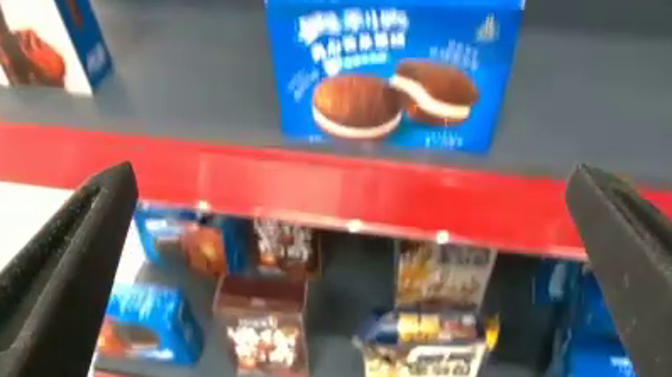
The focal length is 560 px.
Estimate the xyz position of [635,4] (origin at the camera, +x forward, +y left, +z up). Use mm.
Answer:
(369, -192, 118)

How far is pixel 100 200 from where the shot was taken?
0.349 ft

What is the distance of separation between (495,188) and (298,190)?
3.78 inches

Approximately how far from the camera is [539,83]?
31.5cm

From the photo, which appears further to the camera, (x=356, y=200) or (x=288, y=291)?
(x=288, y=291)

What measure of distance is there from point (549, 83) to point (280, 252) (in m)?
0.451

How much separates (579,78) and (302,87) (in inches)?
6.31

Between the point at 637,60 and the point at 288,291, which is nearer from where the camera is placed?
the point at 637,60

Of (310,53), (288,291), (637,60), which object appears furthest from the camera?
(288,291)

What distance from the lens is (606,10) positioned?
36.4 centimetres

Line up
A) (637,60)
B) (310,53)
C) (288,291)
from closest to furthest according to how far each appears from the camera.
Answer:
(310,53) → (637,60) → (288,291)

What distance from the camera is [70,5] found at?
1.029ft

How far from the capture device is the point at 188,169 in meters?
0.299

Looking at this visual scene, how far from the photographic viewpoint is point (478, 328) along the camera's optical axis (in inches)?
19.83

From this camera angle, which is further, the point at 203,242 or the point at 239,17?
the point at 203,242

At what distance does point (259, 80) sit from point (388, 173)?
0.359 feet

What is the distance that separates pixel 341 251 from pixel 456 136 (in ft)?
1.586

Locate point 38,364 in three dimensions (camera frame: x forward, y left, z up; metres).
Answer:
(0.076, 0.043, -0.025)

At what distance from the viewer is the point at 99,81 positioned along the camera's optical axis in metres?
0.340

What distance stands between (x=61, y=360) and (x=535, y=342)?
0.638 m

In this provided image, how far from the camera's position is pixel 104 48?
34.3 cm

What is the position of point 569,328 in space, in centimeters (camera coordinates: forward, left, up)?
(54.8, -22.8, -13.8)

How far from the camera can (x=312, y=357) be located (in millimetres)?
645
